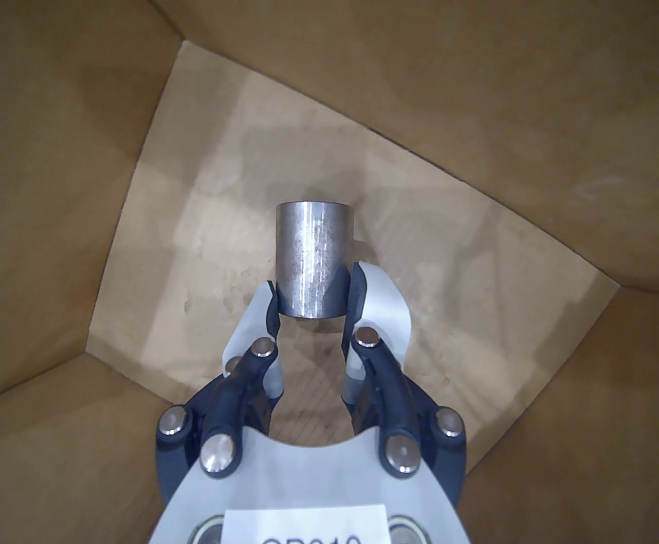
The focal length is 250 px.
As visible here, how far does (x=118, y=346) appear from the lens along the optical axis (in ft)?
0.56

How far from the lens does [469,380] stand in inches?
6.07

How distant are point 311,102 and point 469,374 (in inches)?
7.27

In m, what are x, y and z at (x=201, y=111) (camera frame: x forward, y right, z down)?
(0.135, -0.067, -0.091)

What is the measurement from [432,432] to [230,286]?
128 millimetres

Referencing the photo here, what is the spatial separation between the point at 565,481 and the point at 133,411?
255 millimetres

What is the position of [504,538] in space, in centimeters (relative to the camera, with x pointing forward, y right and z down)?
(12.4, 10.3, 14.6)

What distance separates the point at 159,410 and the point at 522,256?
0.821 feet

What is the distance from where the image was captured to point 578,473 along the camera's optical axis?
0.11 metres

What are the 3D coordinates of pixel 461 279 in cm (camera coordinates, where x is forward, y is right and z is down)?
(14.2, 8.1, 0.4)

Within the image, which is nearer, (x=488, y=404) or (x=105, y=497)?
(x=105, y=497)

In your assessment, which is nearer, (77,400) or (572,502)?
(572,502)

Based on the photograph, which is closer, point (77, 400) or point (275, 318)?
point (275, 318)

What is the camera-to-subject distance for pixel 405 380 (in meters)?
0.07

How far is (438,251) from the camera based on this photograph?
0.458 feet

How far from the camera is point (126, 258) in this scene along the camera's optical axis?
0.16m

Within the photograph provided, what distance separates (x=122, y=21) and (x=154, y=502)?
233mm

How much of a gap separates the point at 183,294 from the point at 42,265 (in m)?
0.07

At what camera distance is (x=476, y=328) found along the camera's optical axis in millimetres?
147

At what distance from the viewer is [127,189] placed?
146mm

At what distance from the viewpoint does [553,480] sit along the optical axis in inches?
4.66
